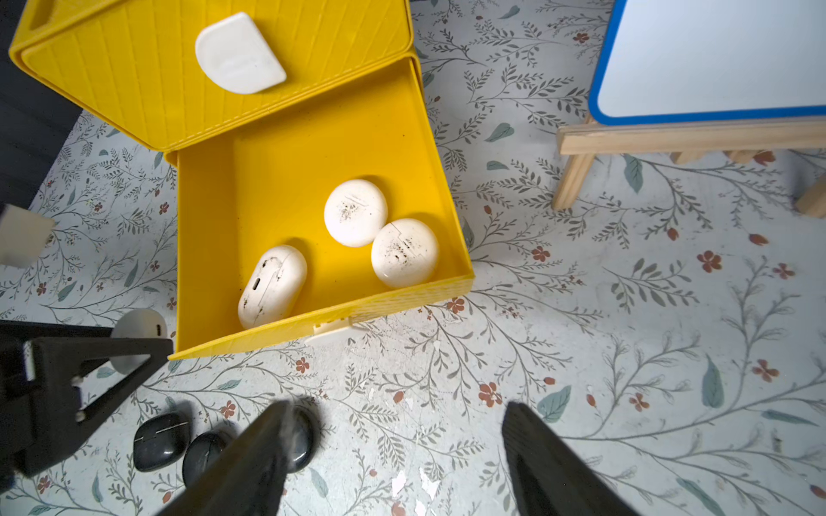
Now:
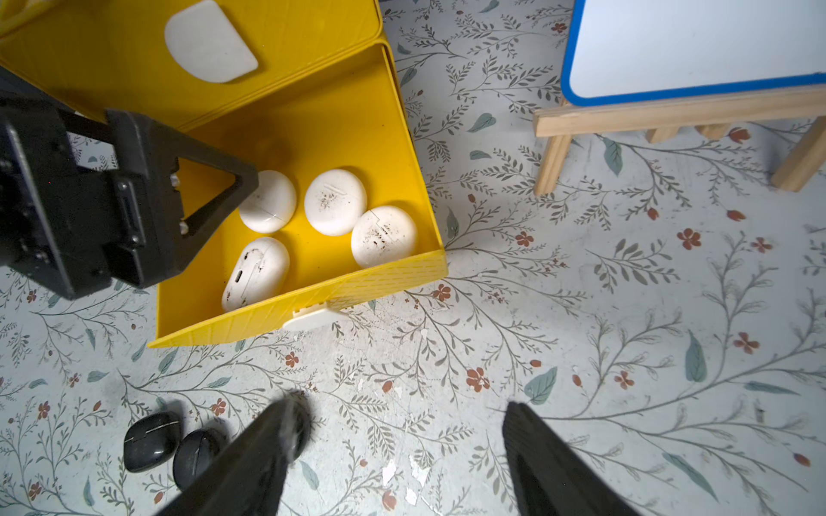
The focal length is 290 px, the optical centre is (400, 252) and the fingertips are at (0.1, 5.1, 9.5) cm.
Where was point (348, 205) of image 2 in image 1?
[370, 216]
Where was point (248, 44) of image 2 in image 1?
[277, 56]
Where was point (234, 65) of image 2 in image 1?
[262, 76]
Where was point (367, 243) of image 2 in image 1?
[389, 257]
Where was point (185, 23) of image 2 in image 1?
[217, 36]
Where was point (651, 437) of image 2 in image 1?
[666, 461]
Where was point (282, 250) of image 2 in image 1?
[300, 260]
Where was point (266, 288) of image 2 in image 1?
[283, 298]
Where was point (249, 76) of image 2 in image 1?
[276, 87]
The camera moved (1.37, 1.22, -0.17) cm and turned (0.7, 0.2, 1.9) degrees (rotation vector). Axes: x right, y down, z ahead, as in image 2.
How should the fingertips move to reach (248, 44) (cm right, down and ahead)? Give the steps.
Same point in image 1: (277, 56)
Lens distortion: small, but non-square pixels can throw off triangulation
Depth ≈ 16.3 cm
Right of the camera ≈ -8.6 cm
Down from the camera ≈ -11.0 cm
Offset = (right, down, depth) - fingertips = (-8.6, -11.0, 16.3) - (0.1, 5.1, 9.5) = (-8.7, -16.1, 6.8) cm
If I closed now, would that point be between the fingertips? no
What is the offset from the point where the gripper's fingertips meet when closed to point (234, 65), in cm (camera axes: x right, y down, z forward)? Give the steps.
Same point in image 1: (262, 76)
Lens distortion: small
With the camera's turn undone = (262, 76) rotated by (-0.7, -0.2, -1.9) degrees = (256, 85)
Parallax in x = 256 - 234 = 22 px
Pixels from centre = 256 - 400 = -144 px
Depth = (focal length * move right - pixels from centre * move ahead) / parallax = (290 * 1.37 - (-144) * (-0.17)) / 22 = (397.3 - 24.48) / 22 = 372.82 / 22 = 16.9 cm
Right of the camera ≈ -9.7 cm
Down from the camera ≈ -10.2 cm
Offset = (right, down, depth) - fingertips = (-9.7, -10.2, 16.9) - (0.1, 5.1, 9.5) = (-9.8, -15.3, 7.4) cm
If I closed now, would that point be between the fingertips? no
